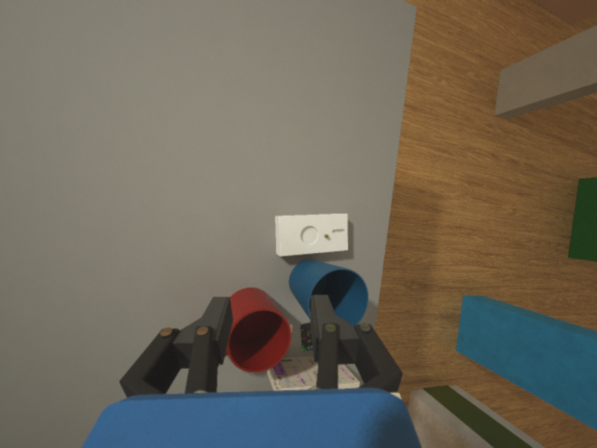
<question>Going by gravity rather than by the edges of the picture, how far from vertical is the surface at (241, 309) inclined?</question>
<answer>approximately 0 degrees</answer>
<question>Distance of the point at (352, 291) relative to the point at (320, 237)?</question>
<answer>approximately 11 cm</answer>
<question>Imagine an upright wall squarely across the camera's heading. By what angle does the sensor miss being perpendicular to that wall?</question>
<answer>approximately 20 degrees</answer>
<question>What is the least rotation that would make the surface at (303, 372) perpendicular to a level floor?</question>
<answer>approximately 0 degrees</answer>
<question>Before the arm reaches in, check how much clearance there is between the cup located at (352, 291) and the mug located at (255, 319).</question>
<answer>approximately 3 cm</answer>
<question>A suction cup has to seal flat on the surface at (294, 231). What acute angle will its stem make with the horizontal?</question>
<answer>approximately 90 degrees</answer>
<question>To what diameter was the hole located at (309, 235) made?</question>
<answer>approximately 3 cm</answer>
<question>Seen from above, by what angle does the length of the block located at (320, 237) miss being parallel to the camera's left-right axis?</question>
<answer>approximately 2 degrees</answer>
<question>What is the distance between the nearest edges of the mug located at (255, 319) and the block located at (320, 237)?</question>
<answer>approximately 7 cm</answer>
